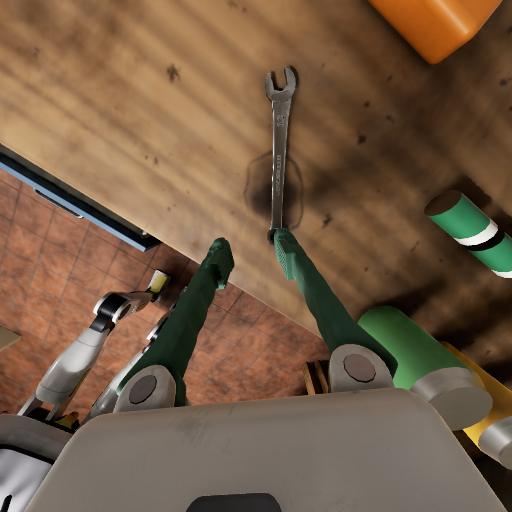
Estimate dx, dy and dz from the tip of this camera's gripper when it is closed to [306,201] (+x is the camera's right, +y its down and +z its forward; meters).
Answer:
(0.061, -0.057, 0.042)

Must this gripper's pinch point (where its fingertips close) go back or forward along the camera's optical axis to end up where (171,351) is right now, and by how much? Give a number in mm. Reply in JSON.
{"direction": "back", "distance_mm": 92}

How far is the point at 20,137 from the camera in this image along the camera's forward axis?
0.20m

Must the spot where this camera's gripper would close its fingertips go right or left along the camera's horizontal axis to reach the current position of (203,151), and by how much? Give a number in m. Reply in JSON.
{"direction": "left", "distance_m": 0.055}

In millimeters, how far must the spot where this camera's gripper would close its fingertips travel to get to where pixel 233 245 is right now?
66

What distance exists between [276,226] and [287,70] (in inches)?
5.79

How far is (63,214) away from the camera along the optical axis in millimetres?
1106

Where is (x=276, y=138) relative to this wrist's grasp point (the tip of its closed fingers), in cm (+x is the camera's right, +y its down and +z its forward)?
(2.4, -11.6, 1.7)

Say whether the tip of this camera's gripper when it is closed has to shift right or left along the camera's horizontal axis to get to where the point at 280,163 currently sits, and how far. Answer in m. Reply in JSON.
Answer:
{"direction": "right", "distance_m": 0.029}

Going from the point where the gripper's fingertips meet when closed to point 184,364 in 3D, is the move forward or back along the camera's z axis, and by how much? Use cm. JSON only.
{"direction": "back", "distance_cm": 8.3}

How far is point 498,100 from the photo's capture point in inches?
7.30

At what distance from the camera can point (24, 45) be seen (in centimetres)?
17.9

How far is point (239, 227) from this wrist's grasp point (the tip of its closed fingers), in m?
0.06

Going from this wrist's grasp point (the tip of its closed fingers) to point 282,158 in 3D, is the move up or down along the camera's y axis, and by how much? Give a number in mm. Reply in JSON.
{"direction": "up", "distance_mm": 98}

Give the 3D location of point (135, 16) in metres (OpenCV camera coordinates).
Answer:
(-0.110, -0.218, 0.171)

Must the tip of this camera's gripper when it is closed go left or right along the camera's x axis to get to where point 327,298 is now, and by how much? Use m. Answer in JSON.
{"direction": "right", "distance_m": 0.039}

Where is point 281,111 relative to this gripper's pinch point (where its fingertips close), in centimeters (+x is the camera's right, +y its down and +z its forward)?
(2.8, -13.8, 1.0)

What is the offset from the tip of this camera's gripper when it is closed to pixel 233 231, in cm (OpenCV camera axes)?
(-2.5, -2.4, 5.4)

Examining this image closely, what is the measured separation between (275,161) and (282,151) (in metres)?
0.01
